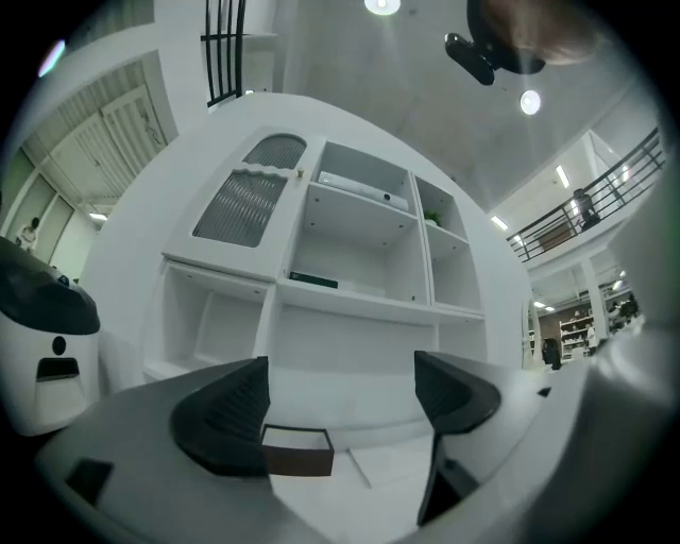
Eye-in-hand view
Give the depth of pixel (291, 259) relative to the camera. [m]
0.48 m
Estimate how far from the lens pixel (207, 220) is. [m]
0.31 m
Figure out whether pixel (211, 209) or pixel (342, 311) is nearer the camera.
pixel (211, 209)
Find the depth of pixel (256, 206). [m]
0.36 m
What's the distance to pixel (224, 190) from the camera position? [m]
0.35 m
